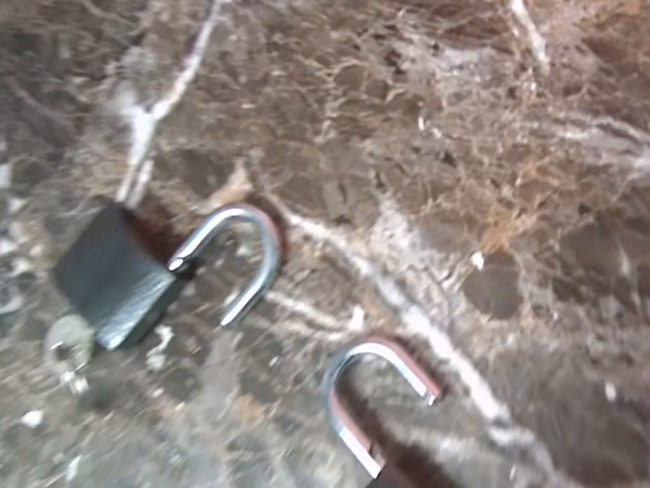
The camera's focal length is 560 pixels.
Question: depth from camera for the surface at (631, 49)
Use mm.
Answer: Close to 137 millimetres.

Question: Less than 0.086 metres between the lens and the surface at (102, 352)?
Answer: no

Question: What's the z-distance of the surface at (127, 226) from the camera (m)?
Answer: Approximately 0.185 metres.

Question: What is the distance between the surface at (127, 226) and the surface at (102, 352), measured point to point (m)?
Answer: Somewhere around 0.039 metres.

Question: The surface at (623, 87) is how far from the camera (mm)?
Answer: Maybe 136 millimetres.

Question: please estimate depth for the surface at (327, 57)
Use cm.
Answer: Looks like 17.8 centimetres.

